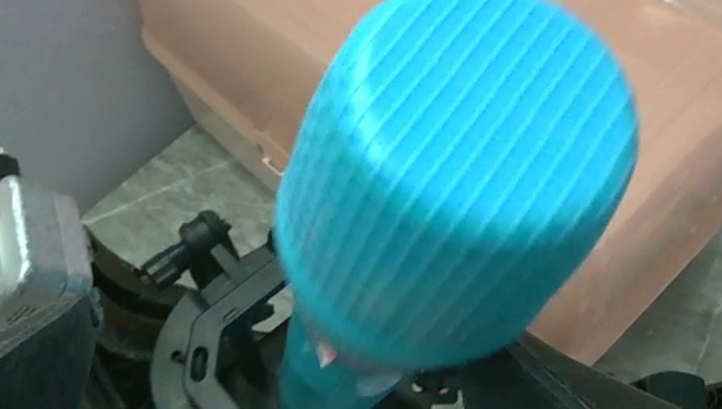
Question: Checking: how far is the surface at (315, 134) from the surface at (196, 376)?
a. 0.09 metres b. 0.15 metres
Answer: b. 0.15 metres

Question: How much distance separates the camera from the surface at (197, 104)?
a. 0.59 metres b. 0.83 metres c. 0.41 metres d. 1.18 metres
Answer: a. 0.59 metres

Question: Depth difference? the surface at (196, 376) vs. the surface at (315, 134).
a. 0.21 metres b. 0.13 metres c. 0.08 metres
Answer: b. 0.13 metres

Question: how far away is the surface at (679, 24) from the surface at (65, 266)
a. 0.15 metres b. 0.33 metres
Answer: b. 0.33 metres

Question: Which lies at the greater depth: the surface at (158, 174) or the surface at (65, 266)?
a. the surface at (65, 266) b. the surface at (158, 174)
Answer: b. the surface at (158, 174)

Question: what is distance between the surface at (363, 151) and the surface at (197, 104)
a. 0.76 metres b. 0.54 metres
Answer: b. 0.54 metres

